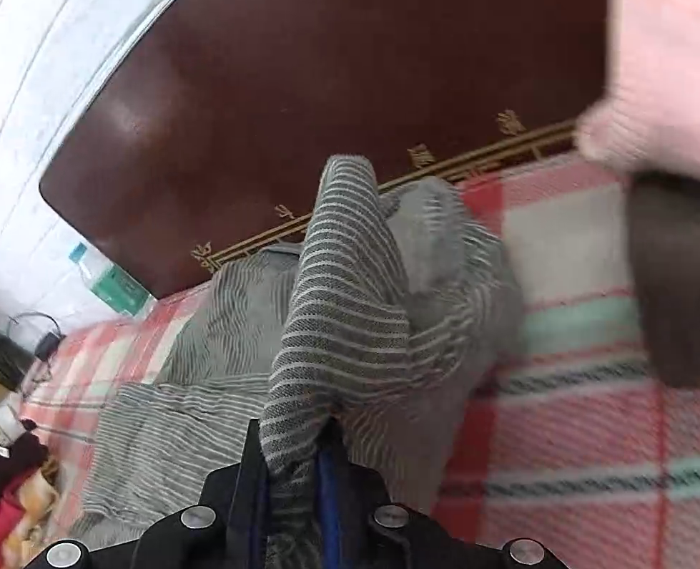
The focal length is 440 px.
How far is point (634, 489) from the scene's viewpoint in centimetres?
13.2

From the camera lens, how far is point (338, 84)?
11.60 inches

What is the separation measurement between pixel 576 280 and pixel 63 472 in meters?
0.585

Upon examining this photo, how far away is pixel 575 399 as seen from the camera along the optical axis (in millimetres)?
172

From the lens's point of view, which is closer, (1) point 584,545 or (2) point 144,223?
(1) point 584,545

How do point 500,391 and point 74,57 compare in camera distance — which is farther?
point 74,57

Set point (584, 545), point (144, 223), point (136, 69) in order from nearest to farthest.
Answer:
point (584, 545) → point (136, 69) → point (144, 223)

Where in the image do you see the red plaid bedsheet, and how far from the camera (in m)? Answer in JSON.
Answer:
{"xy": [650, 459], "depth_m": 0.134}

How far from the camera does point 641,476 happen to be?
13.3cm

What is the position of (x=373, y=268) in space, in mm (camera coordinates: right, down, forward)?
(7, -5, 138)

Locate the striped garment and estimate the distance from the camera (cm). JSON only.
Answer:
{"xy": [350, 302], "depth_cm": 12.3}

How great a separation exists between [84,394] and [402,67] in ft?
1.972

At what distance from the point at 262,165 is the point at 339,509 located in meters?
0.334

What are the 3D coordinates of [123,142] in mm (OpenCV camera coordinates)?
(-220, -146, 382)

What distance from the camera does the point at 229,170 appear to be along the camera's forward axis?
1.259 ft

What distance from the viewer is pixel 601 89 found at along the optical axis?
0.235 meters

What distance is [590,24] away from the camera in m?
0.208

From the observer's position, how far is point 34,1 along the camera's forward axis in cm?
27.3

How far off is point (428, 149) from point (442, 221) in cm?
12.0

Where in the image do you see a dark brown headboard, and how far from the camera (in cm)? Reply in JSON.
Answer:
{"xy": [364, 30], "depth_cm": 25.8}
